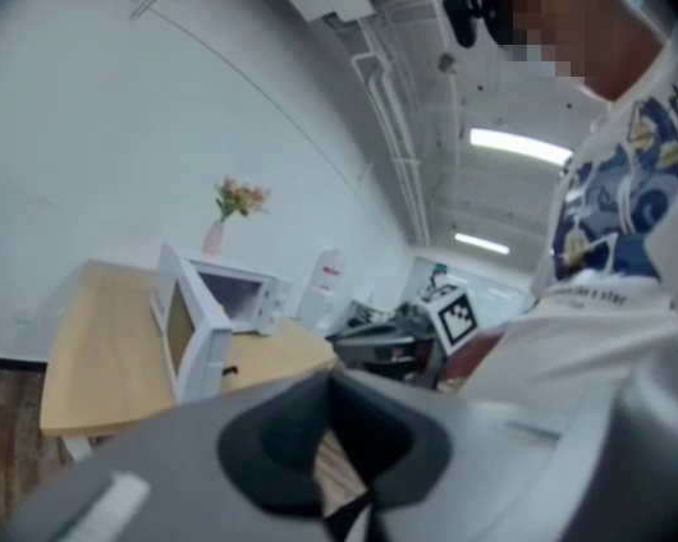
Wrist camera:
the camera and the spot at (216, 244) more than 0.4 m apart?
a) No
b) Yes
b) Yes
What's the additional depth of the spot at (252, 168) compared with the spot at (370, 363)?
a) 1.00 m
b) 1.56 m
a) 1.00 m
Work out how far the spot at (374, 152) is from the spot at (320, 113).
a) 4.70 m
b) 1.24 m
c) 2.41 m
b) 1.24 m
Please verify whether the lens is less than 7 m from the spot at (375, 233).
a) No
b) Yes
b) Yes
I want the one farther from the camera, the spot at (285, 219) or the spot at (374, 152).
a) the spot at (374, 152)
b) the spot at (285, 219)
a) the spot at (374, 152)
